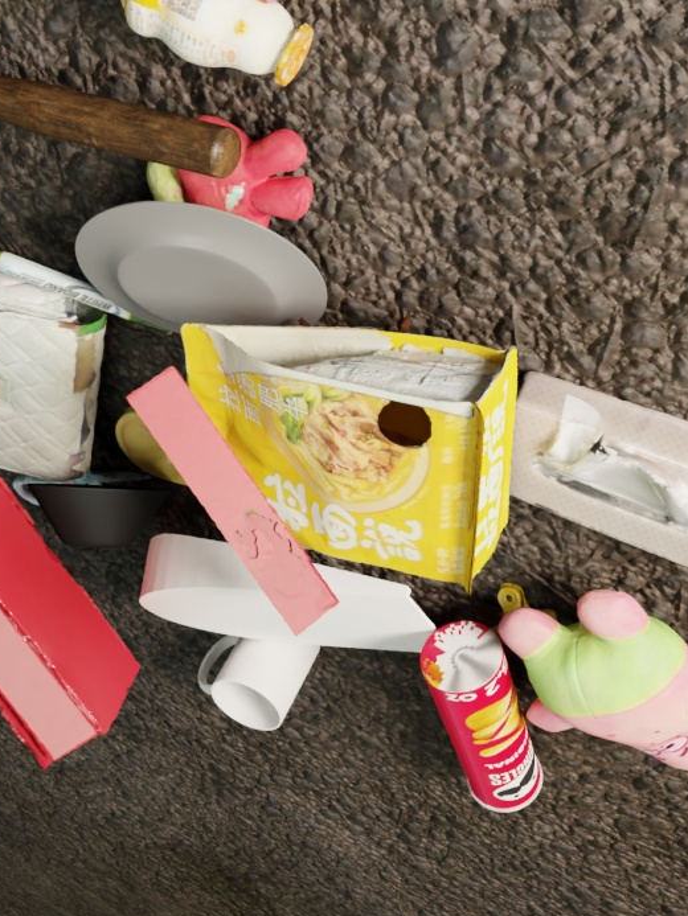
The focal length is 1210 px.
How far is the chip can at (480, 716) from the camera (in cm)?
104.6
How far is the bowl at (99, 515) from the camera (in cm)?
105.5
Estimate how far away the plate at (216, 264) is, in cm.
84.4
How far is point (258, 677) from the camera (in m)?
1.132
